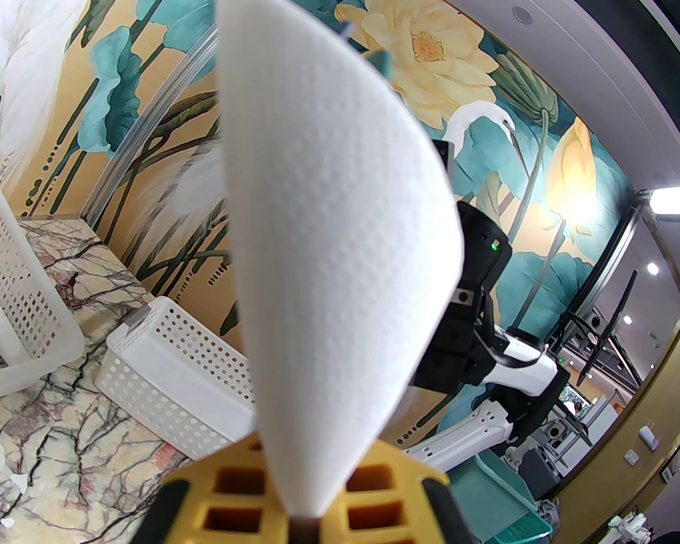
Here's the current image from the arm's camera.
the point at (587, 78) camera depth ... 1584 millimeters
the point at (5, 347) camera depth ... 263 millimeters
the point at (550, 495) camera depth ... 2379 millimeters
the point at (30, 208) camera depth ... 523 millimeters
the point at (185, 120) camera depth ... 705 millimeters
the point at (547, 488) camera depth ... 2388 millimeters
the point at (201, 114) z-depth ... 702 millimeters
